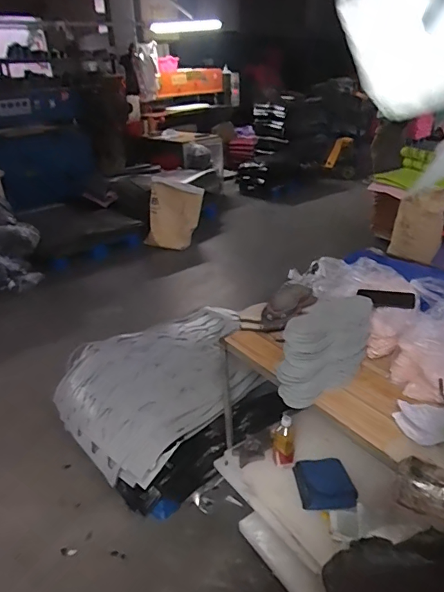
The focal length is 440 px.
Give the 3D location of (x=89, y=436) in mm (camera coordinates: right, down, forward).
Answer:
(-443, 469, 1482)

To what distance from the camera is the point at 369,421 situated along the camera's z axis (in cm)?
102.6

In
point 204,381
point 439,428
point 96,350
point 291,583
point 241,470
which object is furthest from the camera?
point 96,350

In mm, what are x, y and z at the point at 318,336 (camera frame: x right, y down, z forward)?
(227, 96, 1042)

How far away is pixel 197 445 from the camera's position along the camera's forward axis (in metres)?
1.535

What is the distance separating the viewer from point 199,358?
1.697 meters

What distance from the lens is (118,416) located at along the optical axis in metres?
1.521

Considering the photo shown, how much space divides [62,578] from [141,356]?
0.755 metres

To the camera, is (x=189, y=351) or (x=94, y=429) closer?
(x=94, y=429)

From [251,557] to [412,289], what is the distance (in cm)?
98.0

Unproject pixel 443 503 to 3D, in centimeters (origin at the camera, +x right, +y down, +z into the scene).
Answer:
(33.2, 31.2, 66.7)

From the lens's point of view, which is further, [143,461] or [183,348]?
[183,348]

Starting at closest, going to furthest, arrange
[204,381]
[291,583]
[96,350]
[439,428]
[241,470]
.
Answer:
[439,428], [291,583], [241,470], [204,381], [96,350]

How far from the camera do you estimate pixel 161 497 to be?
150.7 cm

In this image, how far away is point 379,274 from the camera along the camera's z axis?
4.525ft

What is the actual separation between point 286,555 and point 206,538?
332 millimetres

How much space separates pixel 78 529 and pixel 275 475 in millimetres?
725

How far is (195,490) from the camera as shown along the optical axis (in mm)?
1593

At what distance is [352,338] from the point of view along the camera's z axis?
1.104 m

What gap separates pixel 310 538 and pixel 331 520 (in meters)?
0.081

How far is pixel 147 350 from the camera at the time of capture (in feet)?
5.800

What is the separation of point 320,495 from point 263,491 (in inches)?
6.91
